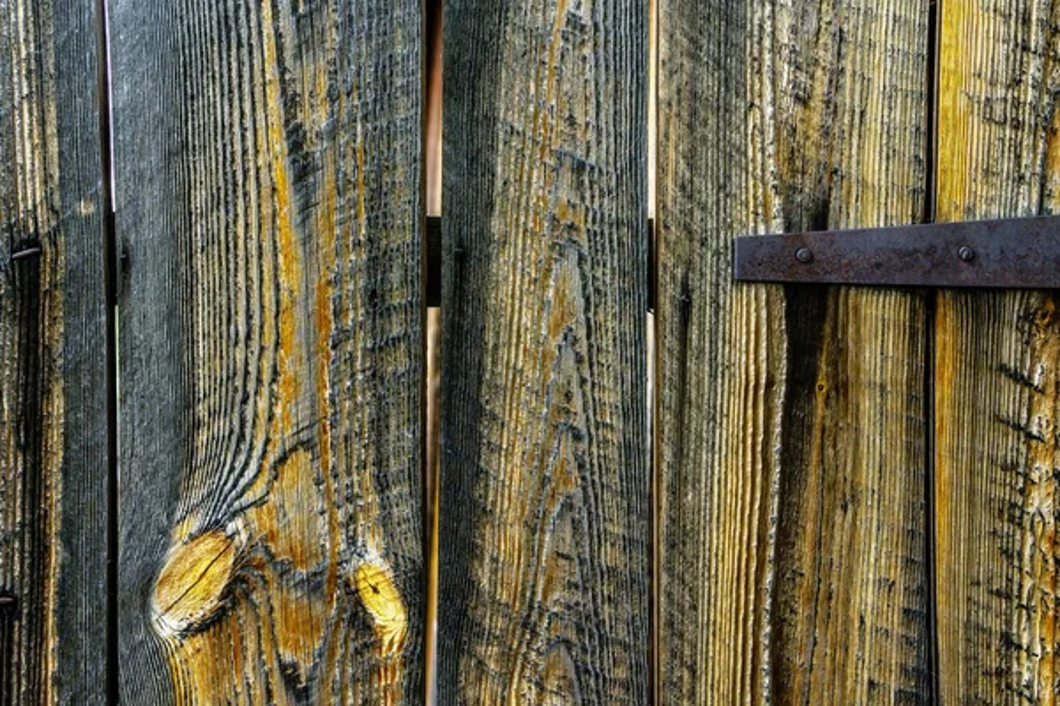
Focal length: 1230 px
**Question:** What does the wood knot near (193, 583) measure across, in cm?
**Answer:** 3.3 cm.

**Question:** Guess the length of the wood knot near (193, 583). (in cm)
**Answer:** 5.9 cm.

